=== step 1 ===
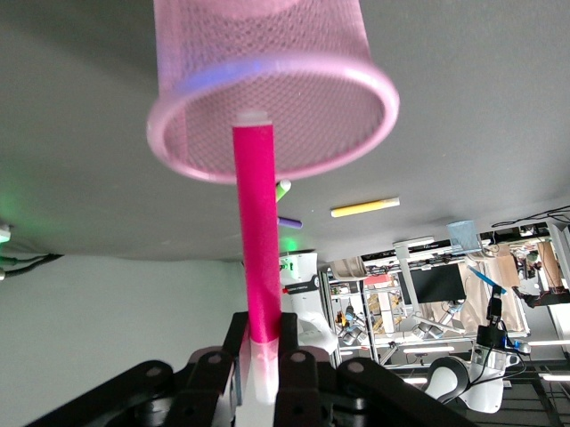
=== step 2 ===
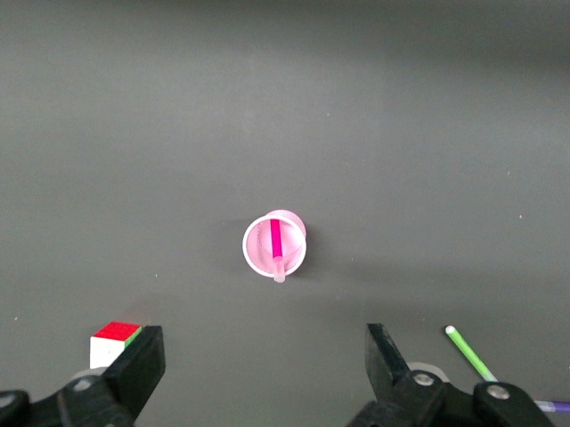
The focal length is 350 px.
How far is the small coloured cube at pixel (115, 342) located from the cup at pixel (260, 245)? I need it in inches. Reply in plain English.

I get 11.6 inches.

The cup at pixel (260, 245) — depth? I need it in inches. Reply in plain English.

I'd estimate 22.3 inches.

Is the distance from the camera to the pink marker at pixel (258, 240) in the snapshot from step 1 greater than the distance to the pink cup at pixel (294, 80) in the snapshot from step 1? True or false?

false

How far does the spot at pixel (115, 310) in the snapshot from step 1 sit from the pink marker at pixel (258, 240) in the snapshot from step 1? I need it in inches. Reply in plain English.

They're about 32.8 inches apart.

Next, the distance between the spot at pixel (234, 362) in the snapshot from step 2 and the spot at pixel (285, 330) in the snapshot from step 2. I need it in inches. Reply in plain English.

Around 4.5 inches, point to point.

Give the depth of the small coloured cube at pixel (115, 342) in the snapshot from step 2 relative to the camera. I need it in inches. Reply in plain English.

Looks like 22.6 inches.

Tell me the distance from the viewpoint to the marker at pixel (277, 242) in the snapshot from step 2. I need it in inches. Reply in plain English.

I'd say 20.3 inches.

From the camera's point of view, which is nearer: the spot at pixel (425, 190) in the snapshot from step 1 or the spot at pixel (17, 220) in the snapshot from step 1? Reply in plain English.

The spot at pixel (17, 220) in the snapshot from step 1 is closer.

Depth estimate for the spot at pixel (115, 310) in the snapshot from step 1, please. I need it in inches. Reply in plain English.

32.6 inches, roughly.

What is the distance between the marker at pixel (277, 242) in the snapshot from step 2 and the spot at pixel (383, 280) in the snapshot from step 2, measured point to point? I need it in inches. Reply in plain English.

Straight line: 7.8 inches.

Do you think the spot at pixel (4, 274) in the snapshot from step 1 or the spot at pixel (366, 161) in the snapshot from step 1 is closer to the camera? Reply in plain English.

The spot at pixel (366, 161) in the snapshot from step 1, I think.

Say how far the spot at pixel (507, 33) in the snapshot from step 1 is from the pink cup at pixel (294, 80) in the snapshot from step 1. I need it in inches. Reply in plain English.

Straight line: 6.8 inches.

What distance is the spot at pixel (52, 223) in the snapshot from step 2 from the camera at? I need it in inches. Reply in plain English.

Around 24.3 inches.

